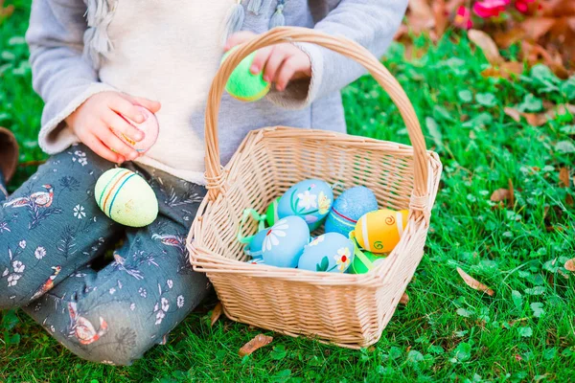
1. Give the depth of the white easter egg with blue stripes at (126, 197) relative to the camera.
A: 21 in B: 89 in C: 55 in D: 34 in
D
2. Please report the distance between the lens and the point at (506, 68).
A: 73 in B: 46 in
B
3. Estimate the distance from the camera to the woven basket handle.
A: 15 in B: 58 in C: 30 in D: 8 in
C
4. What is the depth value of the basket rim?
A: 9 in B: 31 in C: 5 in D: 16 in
B
